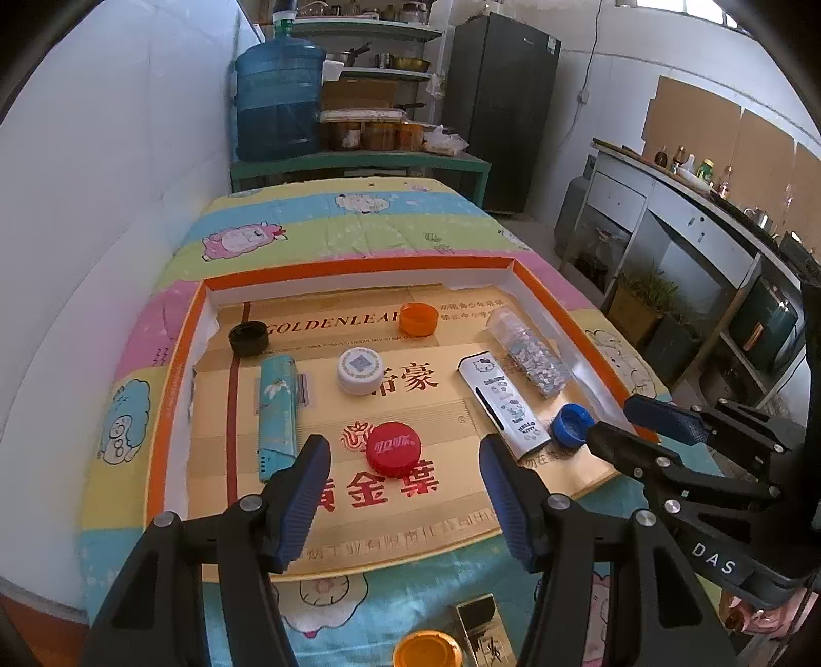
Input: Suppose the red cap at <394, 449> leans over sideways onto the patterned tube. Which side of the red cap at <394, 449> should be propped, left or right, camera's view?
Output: right
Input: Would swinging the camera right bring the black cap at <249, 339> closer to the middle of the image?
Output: no
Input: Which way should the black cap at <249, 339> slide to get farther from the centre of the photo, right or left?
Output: left
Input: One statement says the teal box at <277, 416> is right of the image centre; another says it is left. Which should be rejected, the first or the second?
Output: the first
